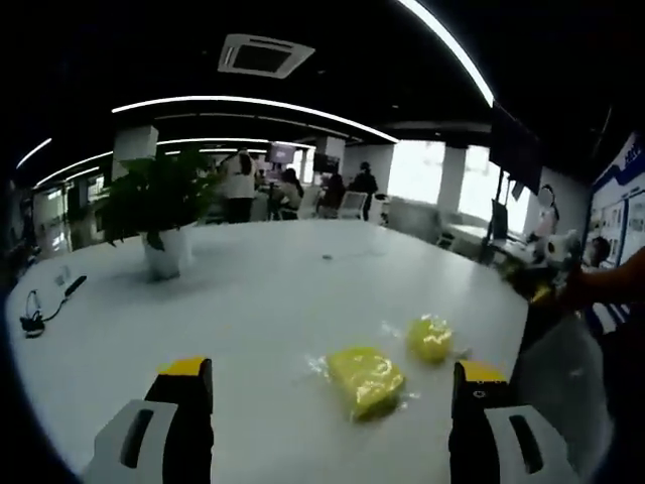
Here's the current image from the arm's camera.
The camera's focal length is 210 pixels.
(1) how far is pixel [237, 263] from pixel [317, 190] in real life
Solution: 260.8 cm
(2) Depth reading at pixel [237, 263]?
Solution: 55.9 cm
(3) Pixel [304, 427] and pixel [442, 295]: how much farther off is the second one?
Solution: 33.7 cm
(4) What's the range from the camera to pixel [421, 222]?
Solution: 167.2 cm
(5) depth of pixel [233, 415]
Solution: 17.8 cm
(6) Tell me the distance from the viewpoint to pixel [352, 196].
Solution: 312.2 cm
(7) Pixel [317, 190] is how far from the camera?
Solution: 294.1 cm
